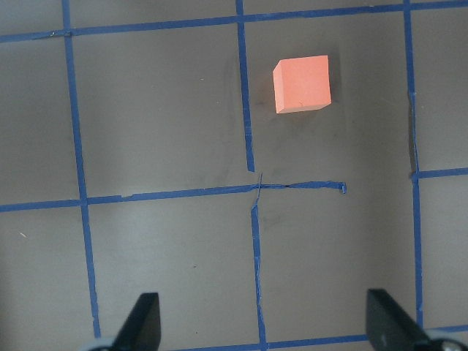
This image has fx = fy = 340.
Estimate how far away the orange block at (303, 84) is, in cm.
45.1
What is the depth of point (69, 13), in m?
0.472
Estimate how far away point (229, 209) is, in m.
0.492
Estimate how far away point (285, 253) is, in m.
0.497
